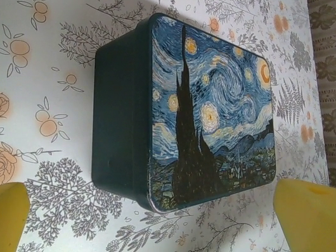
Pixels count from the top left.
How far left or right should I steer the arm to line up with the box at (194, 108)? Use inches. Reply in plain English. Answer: The side-to-side move that centers the gripper on the box at (194, 108) is 1.3 in to the right.
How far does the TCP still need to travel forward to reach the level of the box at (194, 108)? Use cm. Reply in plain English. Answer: The fingertips would come level with the box at (194, 108) after a forward move of 8.7 cm.
